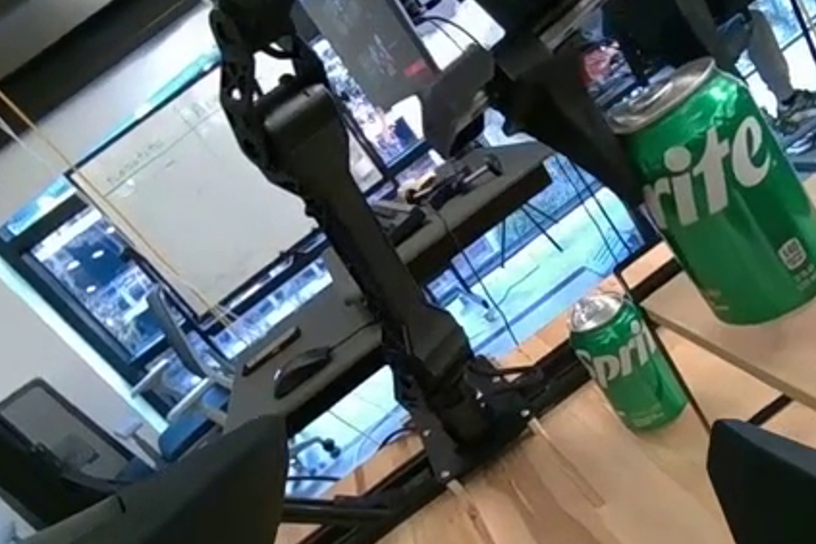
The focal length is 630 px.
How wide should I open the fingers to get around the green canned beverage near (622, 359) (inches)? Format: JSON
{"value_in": 2.4}
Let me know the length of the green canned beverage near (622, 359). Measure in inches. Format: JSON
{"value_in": 5.2}
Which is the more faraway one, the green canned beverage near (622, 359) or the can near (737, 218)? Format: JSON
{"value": "green canned beverage"}
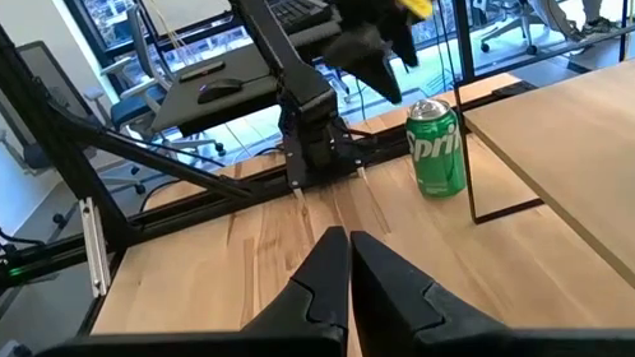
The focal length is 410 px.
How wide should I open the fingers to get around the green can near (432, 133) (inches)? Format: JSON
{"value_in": 2.4}
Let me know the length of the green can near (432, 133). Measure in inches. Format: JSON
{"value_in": 5.1}
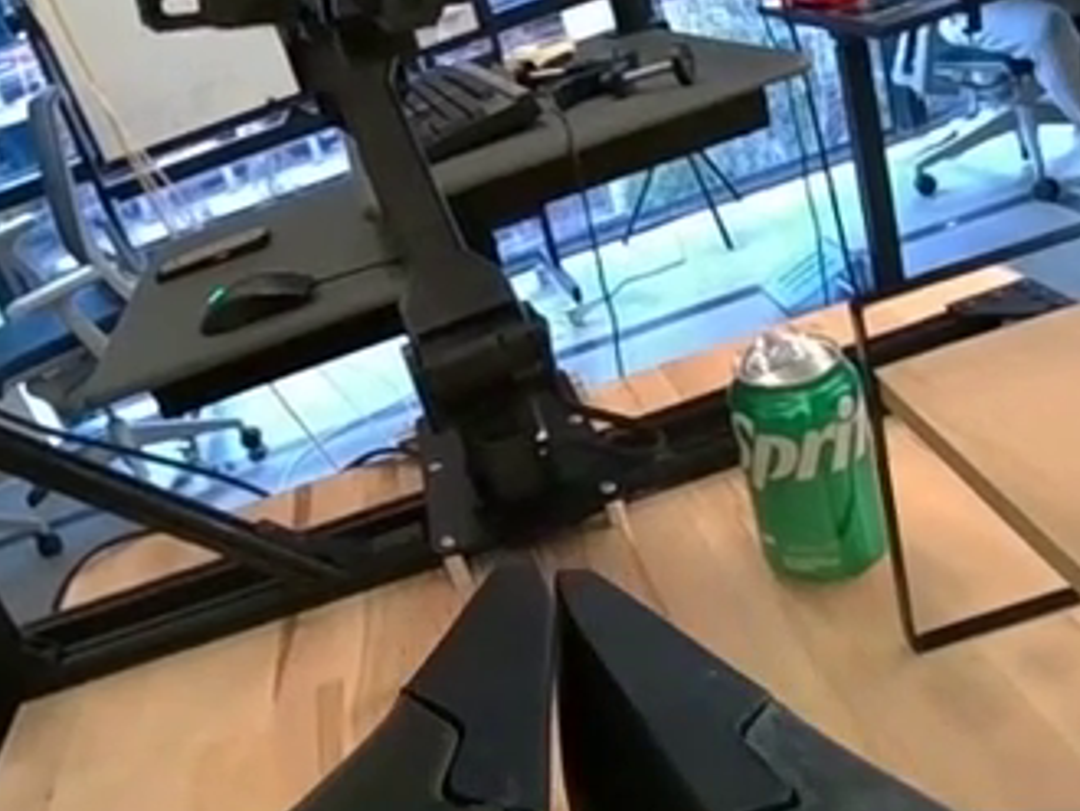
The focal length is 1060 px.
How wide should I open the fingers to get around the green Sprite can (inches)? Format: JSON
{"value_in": 2.5}
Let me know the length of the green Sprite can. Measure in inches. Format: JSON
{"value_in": 5.2}
